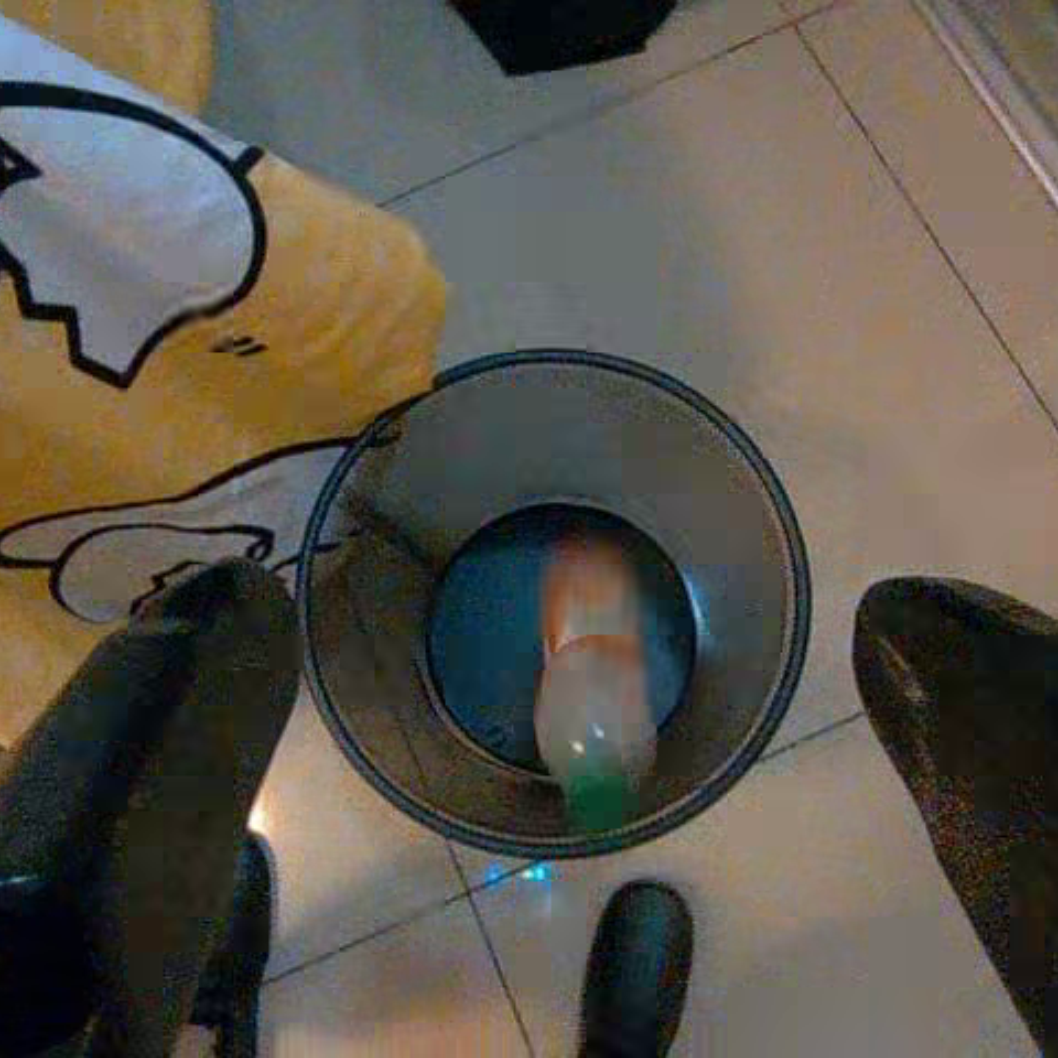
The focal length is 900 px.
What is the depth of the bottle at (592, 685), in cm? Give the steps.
True span: about 6.2 cm
Edge pixels: (541, 685), (644, 685)
Span in pixels = 644 - 541 = 103 px
Distance from the camera = focal length * true span / span in pixels = 900 * 6.2 / 103 = 54.2 cm
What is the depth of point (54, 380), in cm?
31.6
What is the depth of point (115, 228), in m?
0.28
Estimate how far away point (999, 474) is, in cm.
69.1
